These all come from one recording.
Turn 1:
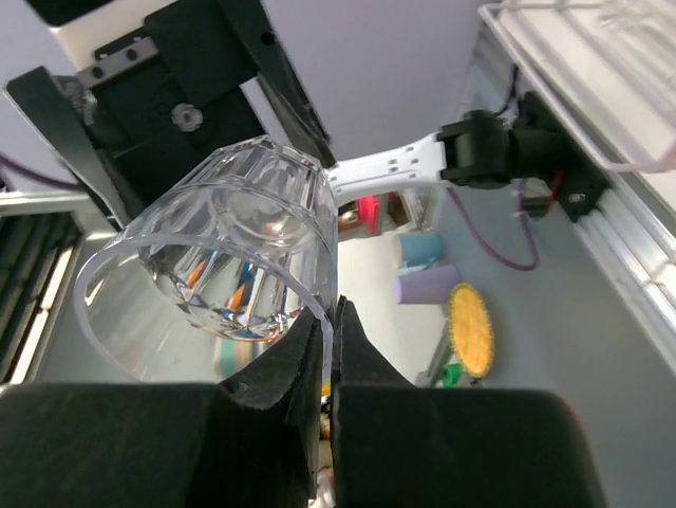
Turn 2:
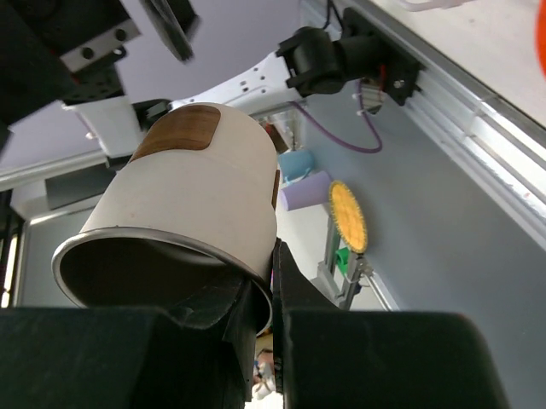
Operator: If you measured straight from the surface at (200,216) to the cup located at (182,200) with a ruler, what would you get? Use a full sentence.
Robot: The cup located at (182,200) lies at a distance from the surface at (200,216) of about 8 mm.
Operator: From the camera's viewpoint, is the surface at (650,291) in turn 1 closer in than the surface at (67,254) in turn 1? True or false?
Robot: True.
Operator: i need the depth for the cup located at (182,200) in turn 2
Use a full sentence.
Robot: The depth of the cup located at (182,200) in turn 2 is 107 mm.
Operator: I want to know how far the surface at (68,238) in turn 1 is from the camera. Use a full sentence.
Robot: The scene depth at the surface at (68,238) in turn 1 is 3280 mm.
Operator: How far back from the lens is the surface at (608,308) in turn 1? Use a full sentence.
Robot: The distance from the camera to the surface at (608,308) in turn 1 is 462 mm.
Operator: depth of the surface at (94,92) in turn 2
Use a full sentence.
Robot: Along the camera's viewing axis, the surface at (94,92) in turn 2 is 301 mm out.
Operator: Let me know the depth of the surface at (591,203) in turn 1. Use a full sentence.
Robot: The camera sees the surface at (591,203) in turn 1 at a depth of 466 mm.
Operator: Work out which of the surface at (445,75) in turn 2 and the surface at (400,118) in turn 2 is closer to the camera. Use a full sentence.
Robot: Between the surface at (445,75) in turn 2 and the surface at (400,118) in turn 2, the one that comes first in depth is the surface at (445,75) in turn 2.
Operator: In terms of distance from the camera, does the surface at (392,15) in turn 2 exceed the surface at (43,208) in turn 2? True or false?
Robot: False.
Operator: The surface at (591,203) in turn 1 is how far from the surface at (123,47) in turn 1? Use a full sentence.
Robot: The distance separating the surface at (123,47) in turn 1 and the surface at (591,203) in turn 1 is roughly 472 mm.
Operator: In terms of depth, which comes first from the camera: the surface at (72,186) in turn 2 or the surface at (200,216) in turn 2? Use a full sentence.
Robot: Between the surface at (72,186) in turn 2 and the surface at (200,216) in turn 2, the lens is nearest to the surface at (200,216) in turn 2.
